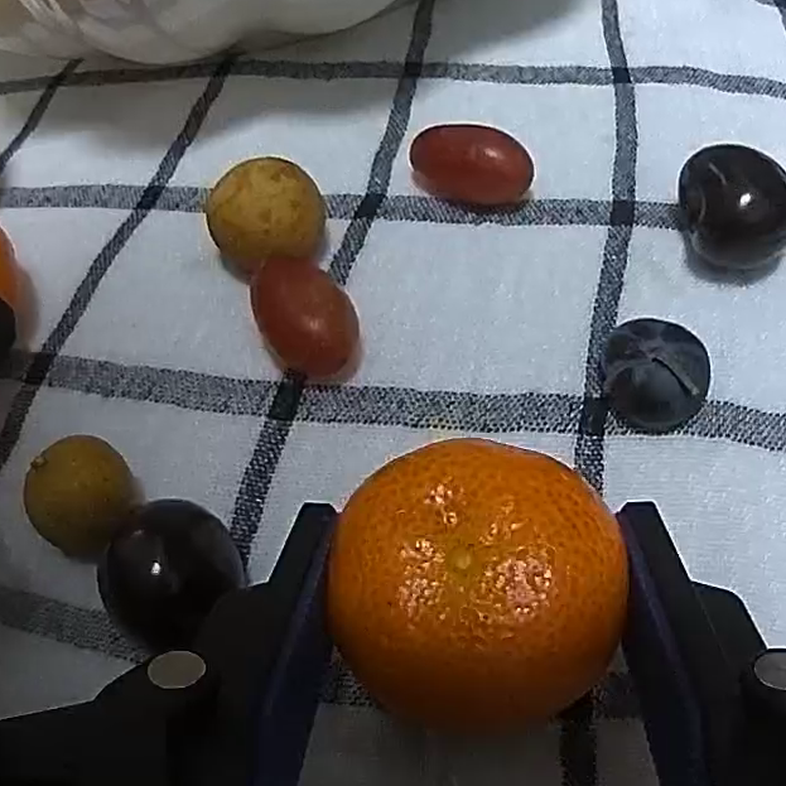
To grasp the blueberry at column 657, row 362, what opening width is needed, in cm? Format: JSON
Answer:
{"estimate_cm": 2.0}
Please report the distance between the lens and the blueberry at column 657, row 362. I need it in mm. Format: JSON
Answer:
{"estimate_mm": 141}
